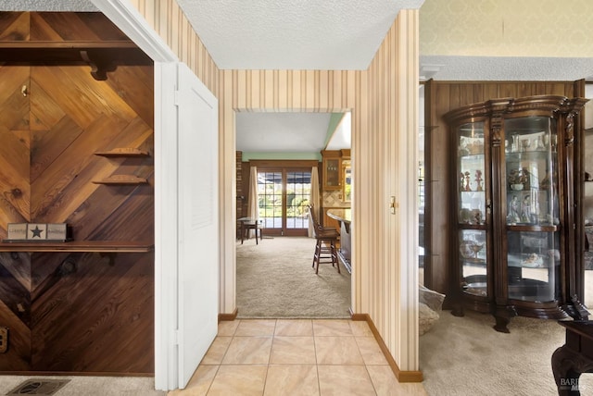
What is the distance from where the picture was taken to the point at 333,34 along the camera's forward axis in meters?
2.01

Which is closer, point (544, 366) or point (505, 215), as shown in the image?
point (544, 366)

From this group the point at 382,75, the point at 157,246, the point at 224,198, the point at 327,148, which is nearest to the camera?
the point at 157,246

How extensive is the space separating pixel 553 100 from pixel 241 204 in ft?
22.8

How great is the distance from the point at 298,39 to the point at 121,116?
58.2 inches

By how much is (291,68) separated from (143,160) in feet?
5.37

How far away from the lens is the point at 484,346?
2139 mm

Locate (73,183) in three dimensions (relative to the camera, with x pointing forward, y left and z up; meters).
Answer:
(1.82, 1.59, 0.10)

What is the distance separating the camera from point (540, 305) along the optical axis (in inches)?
91.6

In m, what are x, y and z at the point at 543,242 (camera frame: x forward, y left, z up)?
(2.45, -2.38, -0.43)

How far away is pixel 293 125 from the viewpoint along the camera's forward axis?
6.16 m

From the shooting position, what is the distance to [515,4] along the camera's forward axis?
2.39m

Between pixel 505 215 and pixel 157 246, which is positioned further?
pixel 505 215

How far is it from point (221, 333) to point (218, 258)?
0.68 meters

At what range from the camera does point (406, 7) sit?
173 centimetres

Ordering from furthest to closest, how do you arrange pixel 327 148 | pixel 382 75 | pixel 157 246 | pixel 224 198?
pixel 327 148
pixel 224 198
pixel 382 75
pixel 157 246

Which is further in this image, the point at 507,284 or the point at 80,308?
the point at 507,284

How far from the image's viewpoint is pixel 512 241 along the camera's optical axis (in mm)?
2461

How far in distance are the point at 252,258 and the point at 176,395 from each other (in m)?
3.56

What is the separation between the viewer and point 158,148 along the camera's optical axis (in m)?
1.62

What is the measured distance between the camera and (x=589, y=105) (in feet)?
10.4

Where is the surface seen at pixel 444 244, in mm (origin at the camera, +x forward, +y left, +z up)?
(2914, -1695, -537)

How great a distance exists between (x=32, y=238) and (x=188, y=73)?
1529 millimetres
